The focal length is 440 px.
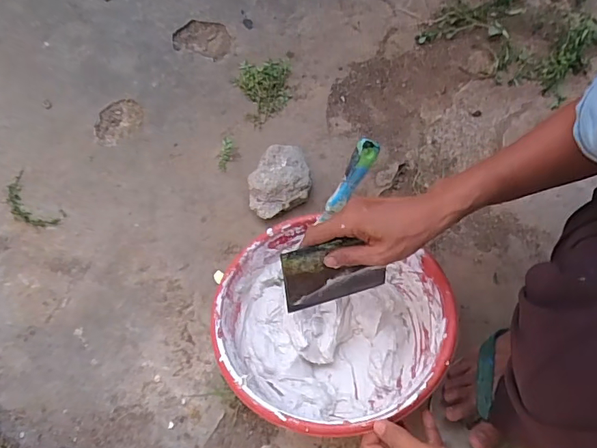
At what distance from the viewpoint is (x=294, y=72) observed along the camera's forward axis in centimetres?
78.3

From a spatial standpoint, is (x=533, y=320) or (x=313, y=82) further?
(x=313, y=82)

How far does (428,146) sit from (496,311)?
0.274 m

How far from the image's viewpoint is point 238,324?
526 millimetres

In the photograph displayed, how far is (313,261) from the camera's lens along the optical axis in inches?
17.53

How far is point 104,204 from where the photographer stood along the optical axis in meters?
0.668

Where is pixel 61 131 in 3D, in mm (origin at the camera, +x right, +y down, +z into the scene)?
(-401, -157, 739)

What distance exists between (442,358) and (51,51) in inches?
33.32

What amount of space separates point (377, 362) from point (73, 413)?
0.375 metres

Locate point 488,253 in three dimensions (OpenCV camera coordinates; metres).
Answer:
(0.265, 0.041, 0.611)

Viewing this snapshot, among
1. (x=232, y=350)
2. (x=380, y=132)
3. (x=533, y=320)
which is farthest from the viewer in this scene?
(x=380, y=132)

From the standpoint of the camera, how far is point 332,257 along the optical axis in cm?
44.1

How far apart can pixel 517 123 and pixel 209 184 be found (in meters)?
0.505

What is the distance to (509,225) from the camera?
2.046ft

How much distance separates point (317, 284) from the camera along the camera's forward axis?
1.537 ft

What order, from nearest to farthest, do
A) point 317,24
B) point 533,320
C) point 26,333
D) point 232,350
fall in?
point 533,320
point 232,350
point 26,333
point 317,24

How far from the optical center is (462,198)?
15.43 inches

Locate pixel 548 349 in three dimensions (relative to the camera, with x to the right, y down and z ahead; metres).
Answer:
(0.114, 0.057, 0.200)

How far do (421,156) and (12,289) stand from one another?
63.4 cm

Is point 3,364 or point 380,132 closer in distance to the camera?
point 3,364

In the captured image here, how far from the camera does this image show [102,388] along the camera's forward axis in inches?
21.61

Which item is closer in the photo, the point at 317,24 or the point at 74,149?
the point at 74,149

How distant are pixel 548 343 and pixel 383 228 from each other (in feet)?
0.694
